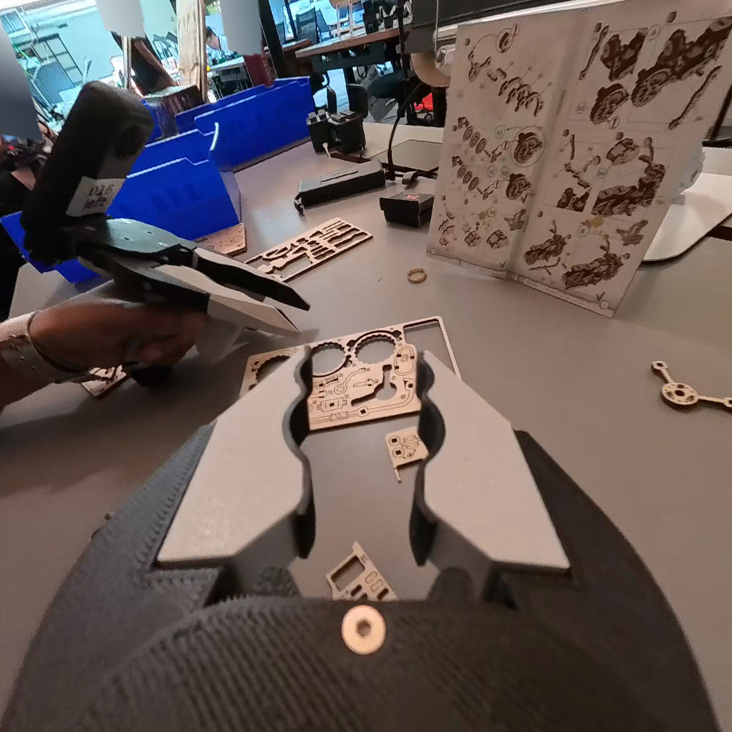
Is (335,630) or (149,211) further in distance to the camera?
(149,211)

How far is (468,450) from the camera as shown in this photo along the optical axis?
0.276 feet

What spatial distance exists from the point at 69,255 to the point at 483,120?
31.4 cm

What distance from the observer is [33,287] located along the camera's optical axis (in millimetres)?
560

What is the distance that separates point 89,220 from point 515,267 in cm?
32.3

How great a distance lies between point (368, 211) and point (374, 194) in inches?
2.18

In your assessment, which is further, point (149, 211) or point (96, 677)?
point (149, 211)

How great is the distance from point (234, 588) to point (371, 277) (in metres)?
0.329

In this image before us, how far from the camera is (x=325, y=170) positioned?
2.152 ft

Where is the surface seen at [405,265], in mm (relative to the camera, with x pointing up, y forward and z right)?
(101, 368, 40)

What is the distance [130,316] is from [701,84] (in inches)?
14.38

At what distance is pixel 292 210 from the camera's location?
0.551 meters

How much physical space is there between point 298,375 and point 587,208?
24.6cm

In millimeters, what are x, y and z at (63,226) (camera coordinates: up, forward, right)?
(91, 239, -198)

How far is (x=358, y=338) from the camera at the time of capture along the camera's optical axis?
0.295 meters

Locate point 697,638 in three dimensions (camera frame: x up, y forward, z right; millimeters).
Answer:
(-102, 129, 125)

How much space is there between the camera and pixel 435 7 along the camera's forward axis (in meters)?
0.324

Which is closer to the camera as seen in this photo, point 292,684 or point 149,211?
point 292,684

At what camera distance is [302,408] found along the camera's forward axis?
0.103m

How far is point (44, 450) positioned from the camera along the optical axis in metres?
0.284

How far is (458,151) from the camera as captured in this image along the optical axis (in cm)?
30.1
